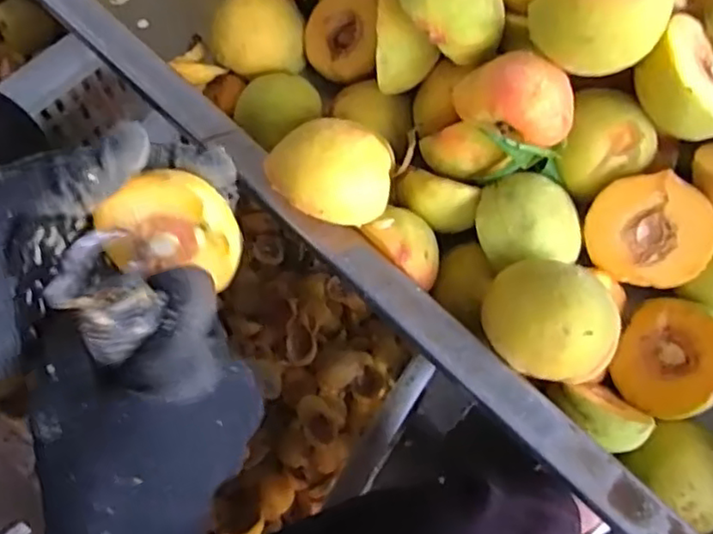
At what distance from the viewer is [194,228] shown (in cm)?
30.1

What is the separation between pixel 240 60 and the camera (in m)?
0.414

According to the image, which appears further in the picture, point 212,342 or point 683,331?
point 683,331

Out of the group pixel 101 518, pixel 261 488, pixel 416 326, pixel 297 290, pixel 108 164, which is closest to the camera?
pixel 101 518

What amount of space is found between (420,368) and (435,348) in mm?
179

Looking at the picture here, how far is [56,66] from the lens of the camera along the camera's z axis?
588 millimetres

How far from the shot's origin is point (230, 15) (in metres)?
0.410

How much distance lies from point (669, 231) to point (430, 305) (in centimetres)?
12.6

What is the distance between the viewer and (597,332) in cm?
30.0

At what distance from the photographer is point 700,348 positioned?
0.335 meters

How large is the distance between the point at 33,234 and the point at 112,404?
77 mm

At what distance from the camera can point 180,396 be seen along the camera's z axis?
0.798 ft

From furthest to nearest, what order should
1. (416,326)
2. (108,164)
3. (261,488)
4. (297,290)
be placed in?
(297,290) → (261,488) → (416,326) → (108,164)

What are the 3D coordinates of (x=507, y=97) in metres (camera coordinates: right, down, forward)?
(0.072, -0.081, 0.313)

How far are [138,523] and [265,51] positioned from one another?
282 mm

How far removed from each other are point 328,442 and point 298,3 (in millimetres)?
355

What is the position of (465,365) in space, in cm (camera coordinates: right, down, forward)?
(5.2, 4.7, 31.8)

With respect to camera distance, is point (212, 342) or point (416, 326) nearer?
point (212, 342)

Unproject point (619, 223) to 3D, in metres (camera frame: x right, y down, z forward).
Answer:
(0.137, -0.023, 0.341)

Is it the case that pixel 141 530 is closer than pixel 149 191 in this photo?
Yes

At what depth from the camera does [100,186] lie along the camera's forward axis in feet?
0.911

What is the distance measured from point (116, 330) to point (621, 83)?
27.9 cm

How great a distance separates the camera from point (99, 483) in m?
0.238
